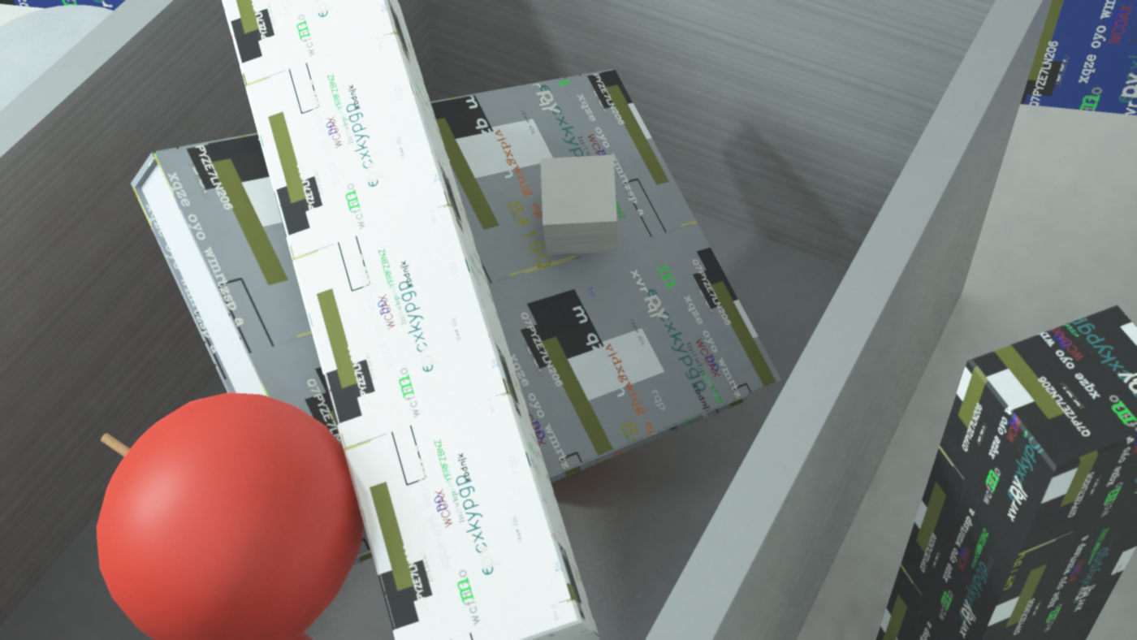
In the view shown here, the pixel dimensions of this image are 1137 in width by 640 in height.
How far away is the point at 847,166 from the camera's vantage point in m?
0.608

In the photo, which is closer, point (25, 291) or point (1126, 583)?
point (25, 291)

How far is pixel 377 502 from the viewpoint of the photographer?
1.246 feet

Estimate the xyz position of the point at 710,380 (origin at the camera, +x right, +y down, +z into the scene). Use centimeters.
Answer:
(4.8, 2.0, 52.2)

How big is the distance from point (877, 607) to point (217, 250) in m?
0.266

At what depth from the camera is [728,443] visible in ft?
1.932

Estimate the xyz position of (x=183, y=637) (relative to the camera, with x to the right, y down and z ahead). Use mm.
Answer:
(-92, 76, 368)

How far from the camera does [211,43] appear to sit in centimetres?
52.3

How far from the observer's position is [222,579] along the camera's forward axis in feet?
1.177

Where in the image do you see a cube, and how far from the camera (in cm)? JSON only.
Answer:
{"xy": [579, 205], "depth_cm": 48.6}

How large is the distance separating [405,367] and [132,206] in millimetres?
172

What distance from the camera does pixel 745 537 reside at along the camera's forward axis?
1.201ft

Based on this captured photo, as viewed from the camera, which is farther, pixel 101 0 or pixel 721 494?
pixel 101 0

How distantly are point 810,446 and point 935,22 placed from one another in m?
0.219

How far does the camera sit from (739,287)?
640 millimetres

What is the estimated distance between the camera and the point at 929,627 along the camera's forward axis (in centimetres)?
44.3

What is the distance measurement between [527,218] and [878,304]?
138 millimetres
